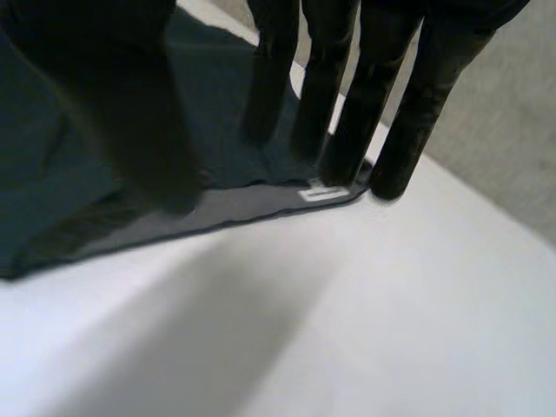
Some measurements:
Tell me which of the small white label at (321, 194) and the waistband at (218, 209) sits nearer to the lens. Use a full sentence.
Answer:
Looking at the small white label at (321, 194) and the waistband at (218, 209), the camera sits closer to the waistband.
How far away does pixel (539, 256) sit from the point where this was shot? Tell me briefly.
Answer:
Looking through the camera, pixel (539, 256) is about 574 mm away.
Depth of pixel (411, 251) from the viewer? Use a full sentence.
Answer:
In this image, the depth of pixel (411, 251) is roughly 427 mm.
Quick one: depth of pixel (552, 109)? Tell me briefly.
Answer:
The depth of pixel (552, 109) is 557 mm.
how far away is pixel (158, 239) from the camera in this shot
Use a full sentence.
Answer:
Relative to the camera, pixel (158, 239) sits at a depth of 283 mm.
